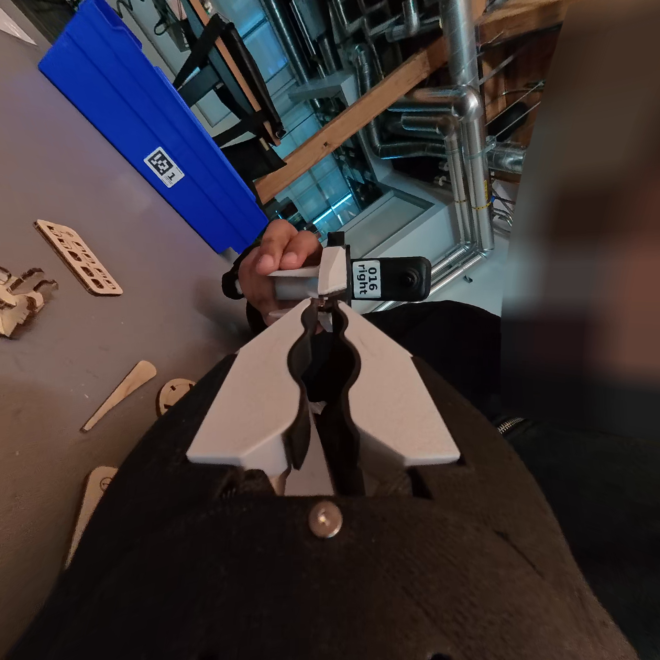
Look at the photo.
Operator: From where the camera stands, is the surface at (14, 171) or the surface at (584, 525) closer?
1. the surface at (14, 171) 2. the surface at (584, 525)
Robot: 1
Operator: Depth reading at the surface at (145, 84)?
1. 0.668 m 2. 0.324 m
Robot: 2
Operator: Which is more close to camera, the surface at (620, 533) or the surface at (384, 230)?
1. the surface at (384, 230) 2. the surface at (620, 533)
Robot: 2
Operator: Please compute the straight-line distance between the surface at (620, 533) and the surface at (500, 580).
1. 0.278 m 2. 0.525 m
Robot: 1
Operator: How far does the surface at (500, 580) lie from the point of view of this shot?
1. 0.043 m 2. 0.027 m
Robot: 1
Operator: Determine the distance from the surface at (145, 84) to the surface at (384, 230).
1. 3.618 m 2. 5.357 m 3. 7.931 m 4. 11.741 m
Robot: 1
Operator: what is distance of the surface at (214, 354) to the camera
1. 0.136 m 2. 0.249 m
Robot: 2
